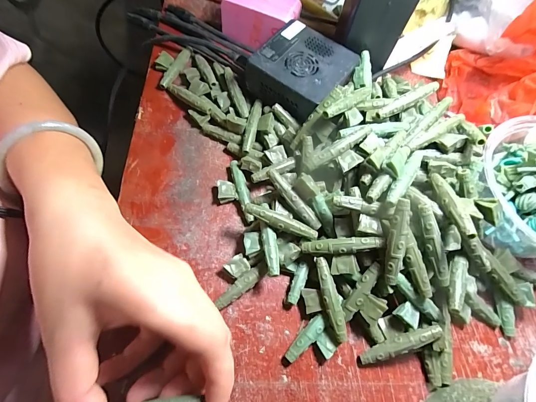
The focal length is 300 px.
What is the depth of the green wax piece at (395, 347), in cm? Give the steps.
Opposite edges: (359, 359), (442, 329)
Real size ≈ 5.9 cm
Apparent size = √((442 - 359)² + (359 - 329)²) = 88 px
Depth = focal length · real size / apparent size = 300 · 5.9 / 88 = 20.1 cm
